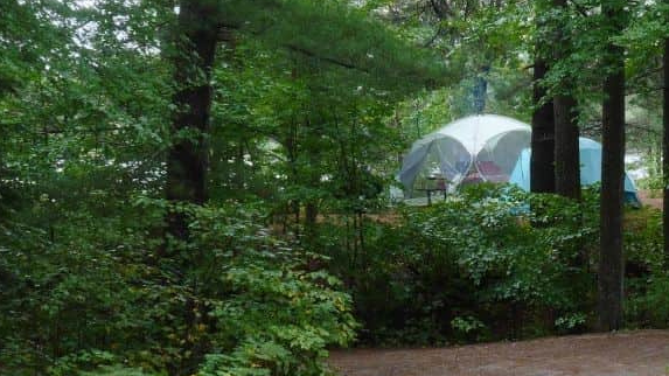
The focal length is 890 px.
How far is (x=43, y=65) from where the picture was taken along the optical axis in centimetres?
760

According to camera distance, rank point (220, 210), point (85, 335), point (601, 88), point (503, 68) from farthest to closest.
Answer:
point (503, 68), point (601, 88), point (220, 210), point (85, 335)

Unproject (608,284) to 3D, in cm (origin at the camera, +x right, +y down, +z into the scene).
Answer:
(376, 132, 1183)

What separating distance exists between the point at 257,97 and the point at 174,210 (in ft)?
15.5

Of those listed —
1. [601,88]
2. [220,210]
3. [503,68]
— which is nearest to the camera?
[220,210]

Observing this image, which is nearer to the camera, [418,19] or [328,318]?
[328,318]

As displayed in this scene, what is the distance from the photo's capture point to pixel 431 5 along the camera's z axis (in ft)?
49.4

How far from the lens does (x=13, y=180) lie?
33.4 feet

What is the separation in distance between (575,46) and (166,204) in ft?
15.8

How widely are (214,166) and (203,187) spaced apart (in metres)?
1.46

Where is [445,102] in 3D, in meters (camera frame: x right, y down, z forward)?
(2.94, -2.25, 23.26)

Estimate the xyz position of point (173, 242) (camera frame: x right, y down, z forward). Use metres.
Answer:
(-1.56, 0.54, 8.99)

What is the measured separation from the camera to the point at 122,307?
806 centimetres

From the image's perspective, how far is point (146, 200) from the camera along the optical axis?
9.03m

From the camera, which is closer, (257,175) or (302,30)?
(302,30)

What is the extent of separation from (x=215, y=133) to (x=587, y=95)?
225 inches

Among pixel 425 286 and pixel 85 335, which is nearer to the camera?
pixel 85 335

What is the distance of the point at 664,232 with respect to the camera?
1374 cm

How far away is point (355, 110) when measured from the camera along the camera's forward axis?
13.2 meters

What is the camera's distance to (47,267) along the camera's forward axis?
26.1 feet

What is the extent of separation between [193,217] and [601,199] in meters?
5.37

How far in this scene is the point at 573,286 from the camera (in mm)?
12976

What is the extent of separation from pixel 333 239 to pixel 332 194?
2.68ft
